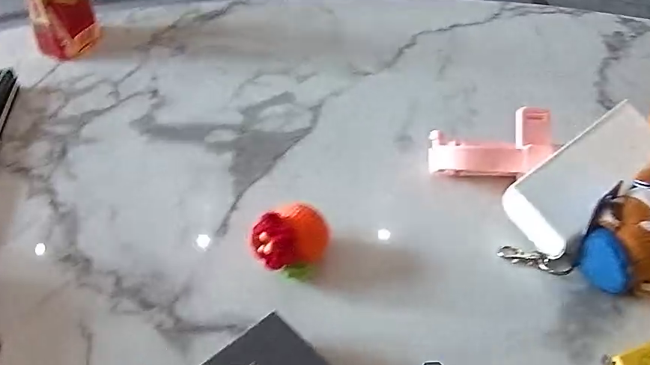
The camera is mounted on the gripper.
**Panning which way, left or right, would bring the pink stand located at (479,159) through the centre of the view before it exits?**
right

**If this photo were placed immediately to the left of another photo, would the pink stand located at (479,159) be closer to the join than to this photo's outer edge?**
yes

